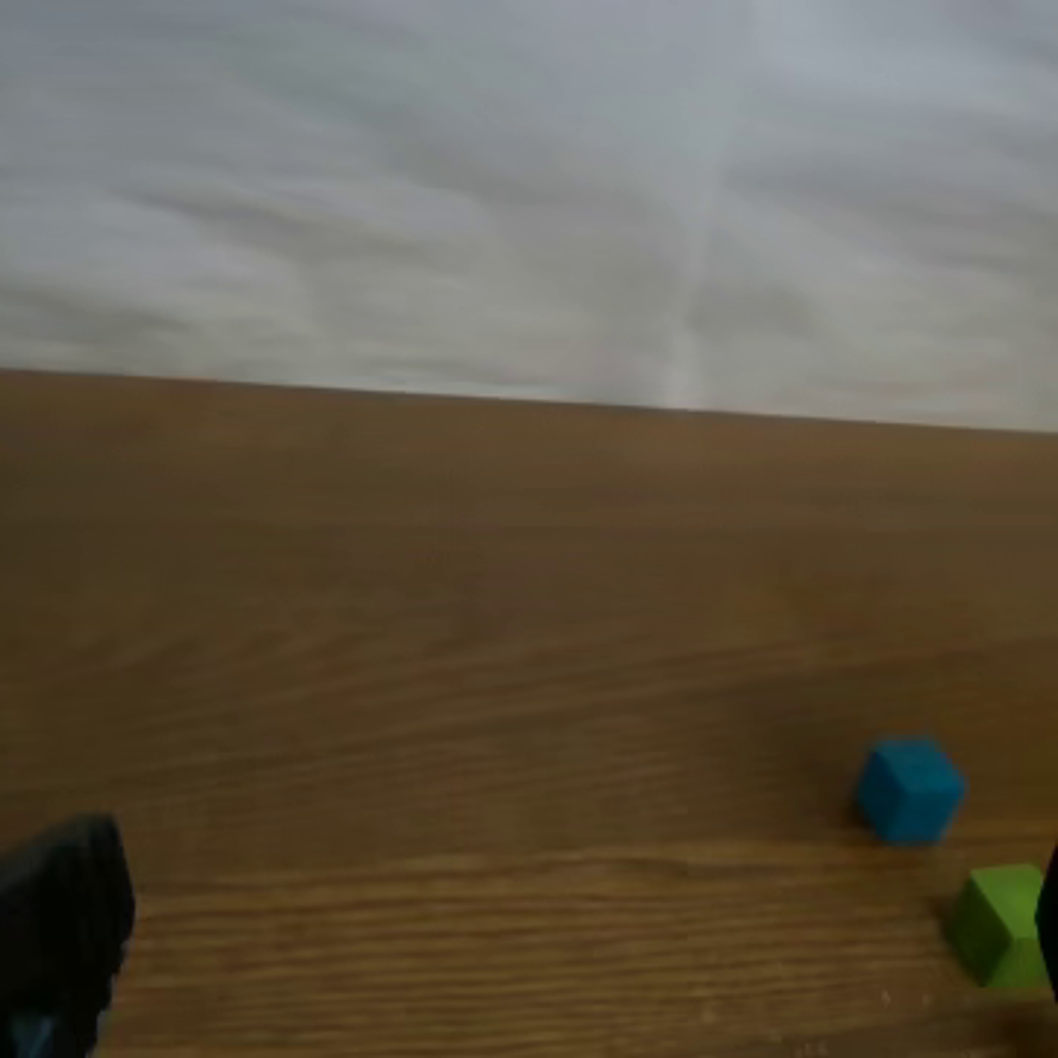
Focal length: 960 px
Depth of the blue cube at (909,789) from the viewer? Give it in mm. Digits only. 343
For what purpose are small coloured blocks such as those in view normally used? They are normally used for stacking, building or sorting, often as toys or learning aids.
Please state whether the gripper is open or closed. The gripper is open.
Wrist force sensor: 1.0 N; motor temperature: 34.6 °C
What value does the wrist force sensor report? The wrist force sensor reports 1.0 N.
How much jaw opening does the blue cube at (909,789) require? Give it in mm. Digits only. 36
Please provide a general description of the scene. A brown surface with a wood grain extends across the lower part of the view, with a pale, wrinkled material beyond it. A blue cube and a green block rest on the surface towards the right. Dark gripper fingers are visible at the lower left and right edges.
